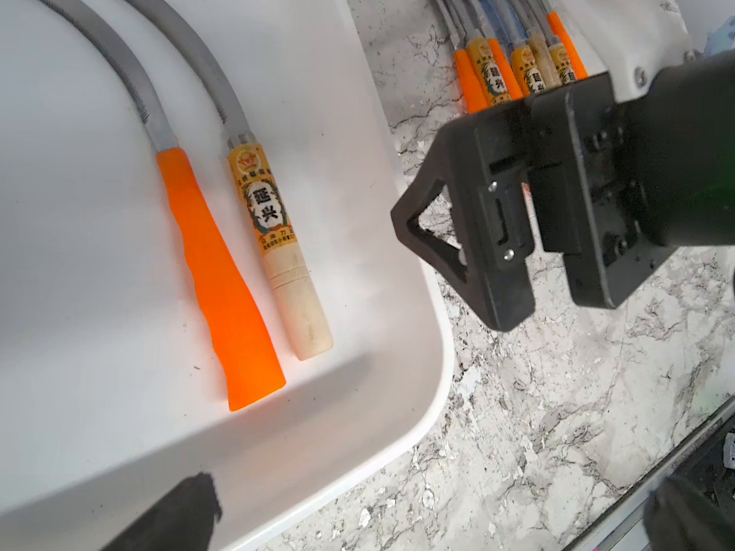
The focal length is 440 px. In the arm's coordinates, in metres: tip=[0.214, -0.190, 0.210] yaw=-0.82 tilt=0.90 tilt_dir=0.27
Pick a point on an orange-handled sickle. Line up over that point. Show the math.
Orange-handled sickle: pixel (217, 280)
Going straight down, the gripper lands at: (253, 428)
Offset right in the image ~ -0.031 m
Offset up in the image ~ 0.075 m
Image right, in the arm's axes = (cos(yaw), sin(yaw)) = (cos(-0.82), sin(-0.82)) = (0.682, -0.731)
Image up, in the arm's axes = (-sin(yaw), cos(yaw)) = (0.731, 0.682)
Move = offset right * image right + offset up * image up = -0.031 * (0.682, -0.731) + 0.075 * (0.731, 0.682) = (0.034, 0.074) m
Goal = tip + move = (0.214, -0.190) + (0.034, 0.074) = (0.248, -0.116) m
Length of the move = sqrt(0.034**2 + 0.074**2) = 0.081 m
Lined up already (within 0.02 m)? 0.081 >= 0.02, so no
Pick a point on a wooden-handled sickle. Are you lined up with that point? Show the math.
Wooden-handled sickle: pixel (278, 247)
Going straight down, the gripper lands at: (253, 428)
Offset right in the image ~ -0.001 m
Offset up in the image ~ 0.098 m
Image right, in the arm's axes = (cos(yaw), sin(yaw)) = (cos(-0.82), sin(-0.82)) = (0.682, -0.731)
Image up, in the arm's axes = (-sin(yaw), cos(yaw)) = (0.731, 0.682)
Move = offset right * image right + offset up * image up = -0.001 * (0.682, -0.731) + 0.098 * (0.731, 0.682) = (0.071, 0.068) m
Goal = tip + move = (0.214, -0.190) + (0.071, 0.068) = (0.285, -0.122) m
Length of the move = sqrt(0.071**2 + 0.068**2) = 0.098 m
Lined up (within 0.02 m)? 0.098 >= 0.02, so no
